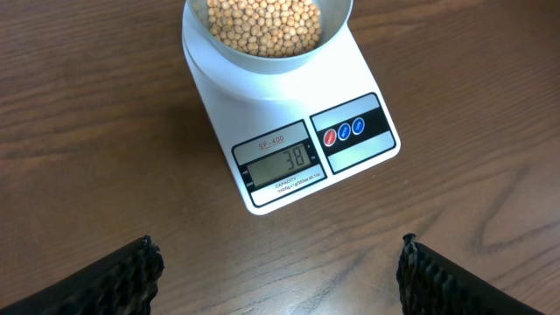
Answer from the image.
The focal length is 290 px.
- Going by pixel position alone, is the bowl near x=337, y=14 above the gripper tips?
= yes
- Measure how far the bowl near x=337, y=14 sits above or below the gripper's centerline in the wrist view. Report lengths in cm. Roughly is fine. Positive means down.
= -8
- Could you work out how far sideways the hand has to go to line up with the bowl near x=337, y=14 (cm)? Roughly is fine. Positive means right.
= 4
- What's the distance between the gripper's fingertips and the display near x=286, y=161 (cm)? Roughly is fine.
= 15
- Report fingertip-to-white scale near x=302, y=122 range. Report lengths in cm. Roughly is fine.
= 17
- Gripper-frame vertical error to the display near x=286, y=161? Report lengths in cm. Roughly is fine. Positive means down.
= 4
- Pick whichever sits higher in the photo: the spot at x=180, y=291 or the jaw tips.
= the jaw tips
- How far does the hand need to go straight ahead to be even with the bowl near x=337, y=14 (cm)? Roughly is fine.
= 17
